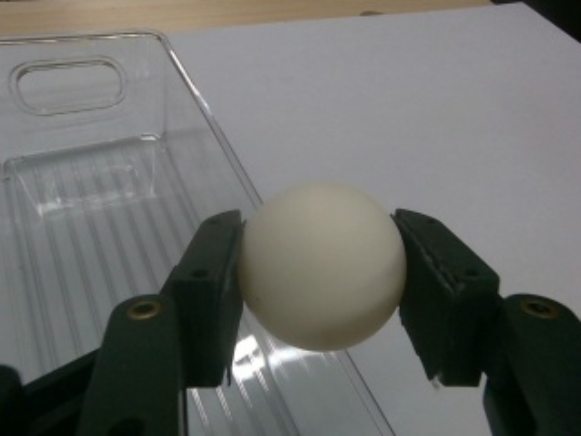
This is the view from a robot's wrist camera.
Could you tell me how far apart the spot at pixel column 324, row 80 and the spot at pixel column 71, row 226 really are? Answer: 9.2 in
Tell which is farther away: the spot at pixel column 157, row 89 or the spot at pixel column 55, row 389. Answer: the spot at pixel column 157, row 89
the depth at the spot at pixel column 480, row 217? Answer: 11.4 in
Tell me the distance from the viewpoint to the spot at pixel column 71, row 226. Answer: 8.3 in
